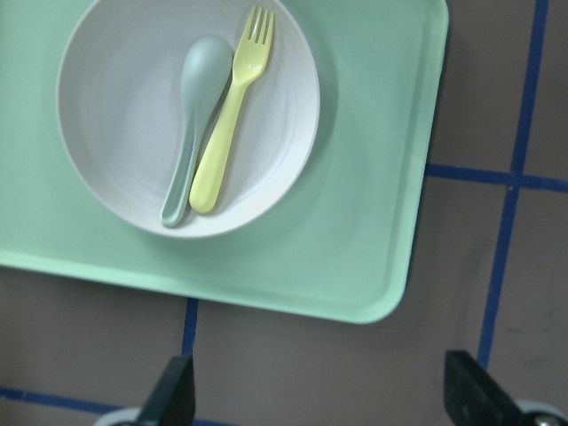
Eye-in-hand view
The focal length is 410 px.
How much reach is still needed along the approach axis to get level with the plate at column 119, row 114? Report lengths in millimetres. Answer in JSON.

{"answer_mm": 179}

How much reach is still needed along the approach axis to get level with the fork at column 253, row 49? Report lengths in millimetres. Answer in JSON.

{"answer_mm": 171}

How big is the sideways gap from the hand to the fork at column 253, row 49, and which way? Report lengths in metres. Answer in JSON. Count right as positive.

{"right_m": -0.038}

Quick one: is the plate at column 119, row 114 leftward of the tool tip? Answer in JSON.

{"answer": true}

